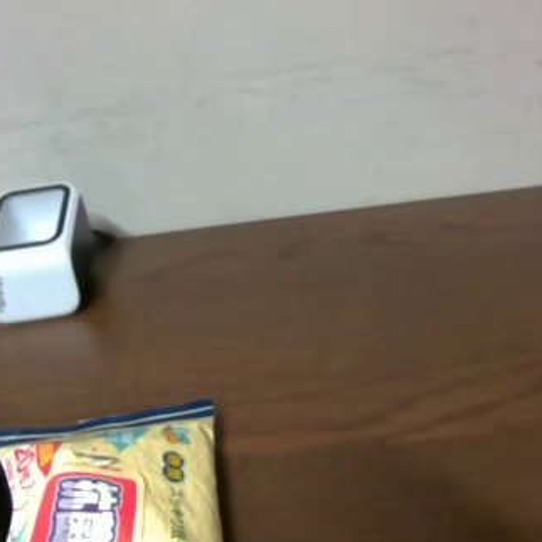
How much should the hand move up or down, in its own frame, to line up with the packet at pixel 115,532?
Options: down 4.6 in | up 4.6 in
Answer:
down 4.6 in
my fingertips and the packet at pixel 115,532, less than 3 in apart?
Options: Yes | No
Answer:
No
